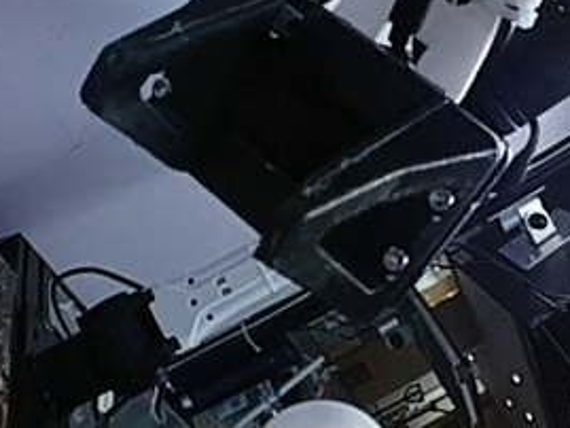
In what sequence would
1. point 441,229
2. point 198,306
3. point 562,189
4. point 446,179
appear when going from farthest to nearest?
point 562,189, point 198,306, point 441,229, point 446,179

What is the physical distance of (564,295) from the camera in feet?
2.760

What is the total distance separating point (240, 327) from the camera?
0.976 metres

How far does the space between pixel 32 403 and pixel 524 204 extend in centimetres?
68.5

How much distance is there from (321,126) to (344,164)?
0.060 metres

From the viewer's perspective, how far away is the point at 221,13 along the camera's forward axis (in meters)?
0.185

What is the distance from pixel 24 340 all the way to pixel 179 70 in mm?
570

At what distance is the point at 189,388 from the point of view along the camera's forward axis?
1011 millimetres

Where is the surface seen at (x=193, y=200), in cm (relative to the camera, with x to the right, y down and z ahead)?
(-10.7, -1.6, 85.3)

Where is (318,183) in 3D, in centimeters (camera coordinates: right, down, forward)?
(0.7, -0.6, 15.3)

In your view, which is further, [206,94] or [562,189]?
[562,189]

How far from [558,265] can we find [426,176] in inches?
31.61

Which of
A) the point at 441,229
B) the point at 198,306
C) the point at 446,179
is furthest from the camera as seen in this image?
the point at 198,306

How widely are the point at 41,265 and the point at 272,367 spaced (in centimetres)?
37.1

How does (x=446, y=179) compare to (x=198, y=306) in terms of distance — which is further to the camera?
(x=198, y=306)

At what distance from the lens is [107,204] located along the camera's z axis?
0.827m

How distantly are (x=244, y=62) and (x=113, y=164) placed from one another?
0.621 metres

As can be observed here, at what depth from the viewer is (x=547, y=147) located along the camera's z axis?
0.955 meters

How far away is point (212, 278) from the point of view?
62.4 cm

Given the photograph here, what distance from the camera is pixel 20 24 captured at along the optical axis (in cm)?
68.7

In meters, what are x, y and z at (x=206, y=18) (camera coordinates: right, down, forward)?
(-0.020, -0.050, 0.180)

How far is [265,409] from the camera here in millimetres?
1071

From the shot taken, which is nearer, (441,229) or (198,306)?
(441,229)
